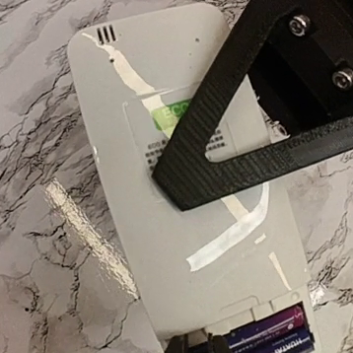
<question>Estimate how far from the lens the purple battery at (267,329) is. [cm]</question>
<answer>9.9 centimeters.</answer>
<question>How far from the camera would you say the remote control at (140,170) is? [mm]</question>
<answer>97 millimeters.</answer>
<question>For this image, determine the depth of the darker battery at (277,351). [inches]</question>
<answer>3.9 inches.</answer>
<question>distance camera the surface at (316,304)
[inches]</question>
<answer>9.2 inches.</answer>
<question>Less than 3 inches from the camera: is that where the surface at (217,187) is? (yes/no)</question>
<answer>No.</answer>
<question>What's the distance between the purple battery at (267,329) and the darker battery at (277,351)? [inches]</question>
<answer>0.4 inches.</answer>
